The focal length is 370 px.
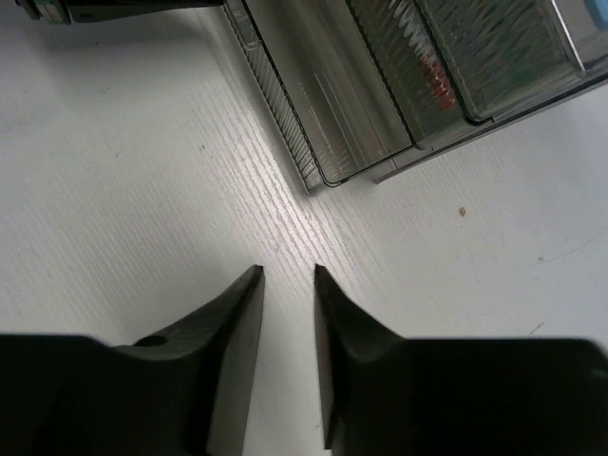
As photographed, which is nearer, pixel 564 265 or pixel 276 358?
pixel 276 358

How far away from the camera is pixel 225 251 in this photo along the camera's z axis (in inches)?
9.48

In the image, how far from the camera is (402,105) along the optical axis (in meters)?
0.191

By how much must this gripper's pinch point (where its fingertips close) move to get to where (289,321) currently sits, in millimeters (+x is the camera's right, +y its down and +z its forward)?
(-4, 41, 96)

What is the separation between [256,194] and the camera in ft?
0.804

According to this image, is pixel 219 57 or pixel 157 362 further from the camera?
pixel 219 57

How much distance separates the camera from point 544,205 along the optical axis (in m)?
0.279

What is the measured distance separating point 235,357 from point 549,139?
0.299 m

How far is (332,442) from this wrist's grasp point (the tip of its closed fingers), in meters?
0.075

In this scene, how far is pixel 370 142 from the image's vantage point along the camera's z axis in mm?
245

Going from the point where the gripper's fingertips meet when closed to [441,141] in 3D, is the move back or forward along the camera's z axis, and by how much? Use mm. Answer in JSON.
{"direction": "forward", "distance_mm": 24}

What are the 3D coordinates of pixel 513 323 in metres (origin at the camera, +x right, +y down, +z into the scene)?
(0.154, 0.066, 0.272)

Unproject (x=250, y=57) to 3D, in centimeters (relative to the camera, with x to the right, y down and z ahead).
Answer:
(-3.5, -11.5, 24.2)

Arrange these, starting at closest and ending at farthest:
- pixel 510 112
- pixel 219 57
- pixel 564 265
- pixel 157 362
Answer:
pixel 157 362 < pixel 510 112 < pixel 219 57 < pixel 564 265

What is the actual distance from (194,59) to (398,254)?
0.189 meters

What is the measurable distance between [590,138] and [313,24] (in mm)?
231

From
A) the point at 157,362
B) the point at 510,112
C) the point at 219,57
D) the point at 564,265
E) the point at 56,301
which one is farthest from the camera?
the point at 564,265

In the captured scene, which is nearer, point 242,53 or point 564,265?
point 242,53

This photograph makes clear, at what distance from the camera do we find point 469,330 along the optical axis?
266 mm

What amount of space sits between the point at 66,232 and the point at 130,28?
13.6cm

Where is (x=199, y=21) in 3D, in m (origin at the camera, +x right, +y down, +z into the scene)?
(-0.069, -0.140, 0.243)

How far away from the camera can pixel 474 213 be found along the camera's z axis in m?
0.270

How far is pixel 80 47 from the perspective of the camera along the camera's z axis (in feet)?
0.758

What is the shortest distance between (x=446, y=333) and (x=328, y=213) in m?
0.121

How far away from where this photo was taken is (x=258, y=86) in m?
0.248

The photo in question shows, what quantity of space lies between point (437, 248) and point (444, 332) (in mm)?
60

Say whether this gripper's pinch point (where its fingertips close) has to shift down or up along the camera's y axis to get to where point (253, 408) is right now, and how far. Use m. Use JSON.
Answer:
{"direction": "down", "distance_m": 0.097}
